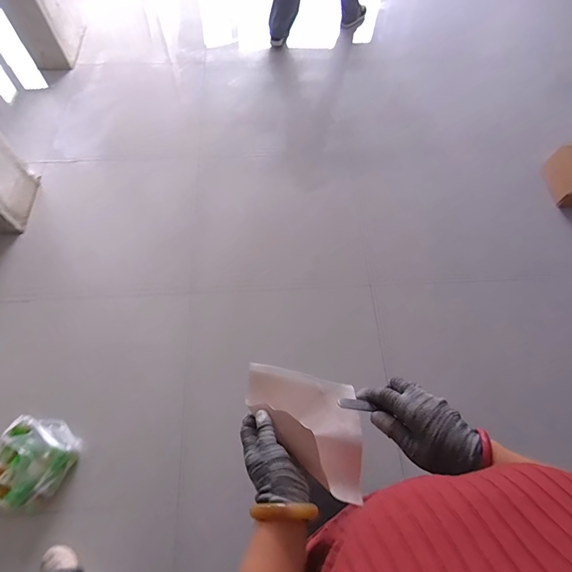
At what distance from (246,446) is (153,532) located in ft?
3.419

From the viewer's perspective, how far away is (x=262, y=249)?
2.055m

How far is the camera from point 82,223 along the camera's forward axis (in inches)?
66.31

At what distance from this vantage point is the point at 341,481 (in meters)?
0.475

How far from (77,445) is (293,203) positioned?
1473 mm

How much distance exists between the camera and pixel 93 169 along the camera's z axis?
5.545 feet

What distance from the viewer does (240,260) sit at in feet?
6.732

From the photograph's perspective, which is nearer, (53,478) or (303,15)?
(53,478)

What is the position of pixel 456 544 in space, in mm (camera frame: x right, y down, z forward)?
(111, 168, 237)

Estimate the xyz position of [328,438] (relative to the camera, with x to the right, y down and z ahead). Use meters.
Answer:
(0.057, 0.204, 0.488)

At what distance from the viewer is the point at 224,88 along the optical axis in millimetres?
1981

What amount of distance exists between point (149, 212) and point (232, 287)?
0.580m

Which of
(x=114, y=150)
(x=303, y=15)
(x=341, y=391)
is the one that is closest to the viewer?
(x=341, y=391)

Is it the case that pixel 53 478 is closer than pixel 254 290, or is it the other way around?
pixel 53 478

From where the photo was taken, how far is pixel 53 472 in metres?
1.194

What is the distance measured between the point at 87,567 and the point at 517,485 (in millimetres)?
1376

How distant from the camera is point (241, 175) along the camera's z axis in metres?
1.957

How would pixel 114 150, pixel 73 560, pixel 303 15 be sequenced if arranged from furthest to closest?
1. pixel 303 15
2. pixel 114 150
3. pixel 73 560

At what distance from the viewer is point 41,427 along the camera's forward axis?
49.01 inches

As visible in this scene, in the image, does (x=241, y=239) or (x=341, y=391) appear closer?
(x=341, y=391)

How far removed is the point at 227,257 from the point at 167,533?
128.5 centimetres

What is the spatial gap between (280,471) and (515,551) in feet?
0.780

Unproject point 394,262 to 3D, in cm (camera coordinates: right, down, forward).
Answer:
(52.6, -11.6, 177.6)
